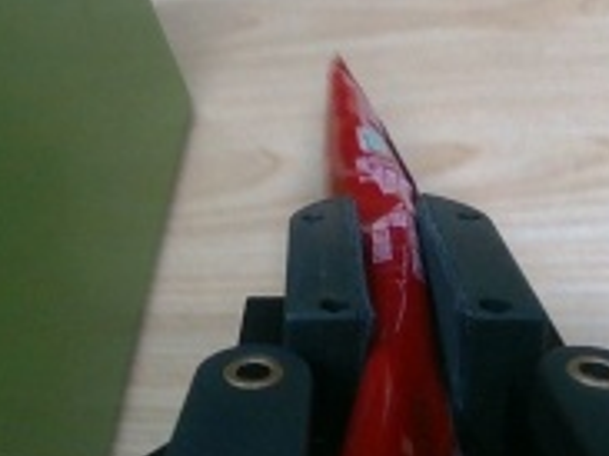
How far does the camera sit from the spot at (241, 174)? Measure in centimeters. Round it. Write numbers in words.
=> nineteen centimetres
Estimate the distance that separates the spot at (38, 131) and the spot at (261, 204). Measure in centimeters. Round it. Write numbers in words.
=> seven centimetres
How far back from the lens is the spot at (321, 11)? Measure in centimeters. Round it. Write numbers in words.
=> twenty-three centimetres
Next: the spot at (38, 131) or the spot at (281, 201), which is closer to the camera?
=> the spot at (38, 131)
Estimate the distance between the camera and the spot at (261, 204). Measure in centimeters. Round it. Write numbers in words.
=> eighteen centimetres
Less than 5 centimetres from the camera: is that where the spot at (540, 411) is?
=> no
